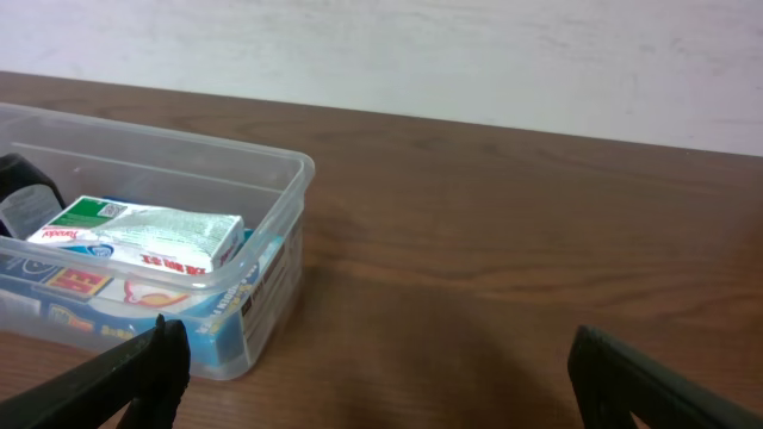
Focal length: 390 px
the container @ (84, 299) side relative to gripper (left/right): left
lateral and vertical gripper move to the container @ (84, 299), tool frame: left by 0.171 m; down by 0.067 m
